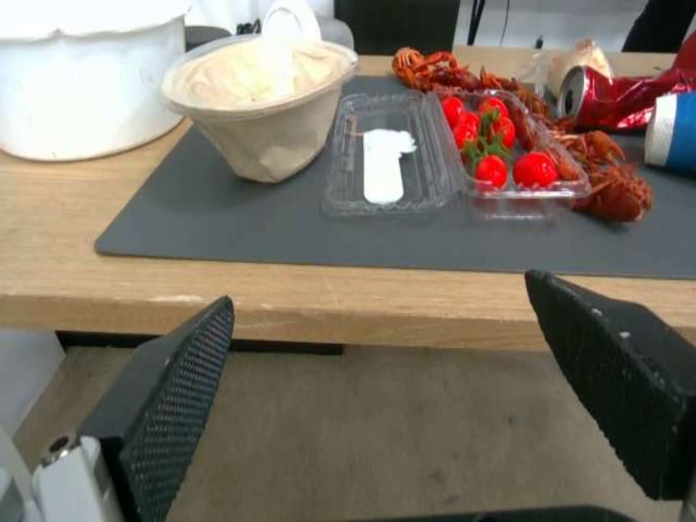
range to the spot at pixel (399, 391) - 117 cm
the spot at pixel (593, 274) to the spot at pixel (655, 433) dist - 20 cm
depth of the spot at pixel (368, 457) - 103 cm
true distance the spot at pixel (100, 311) to the spot at pixel (494, 268) - 26 cm
greater camera distance (the spot at pixel (494, 268), the spot at pixel (655, 433)) - the spot at pixel (494, 268)
range to the spot at pixel (293, 196) - 30 cm
Euclidean distance the spot at pixel (293, 196) to the spot at pixel (399, 391) - 96 cm
